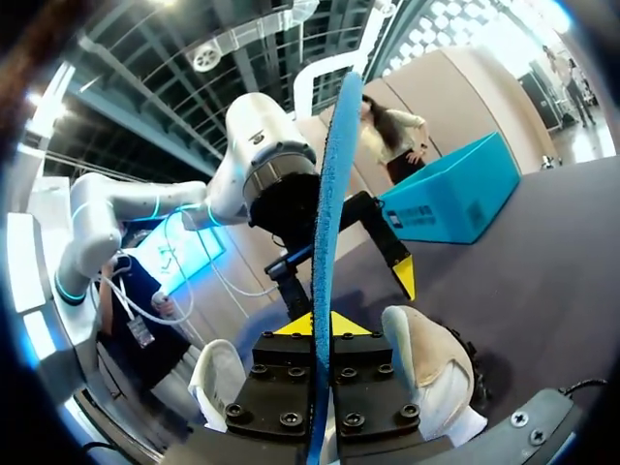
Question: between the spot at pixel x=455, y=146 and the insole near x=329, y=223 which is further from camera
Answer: The more distant is the spot at pixel x=455, y=146.

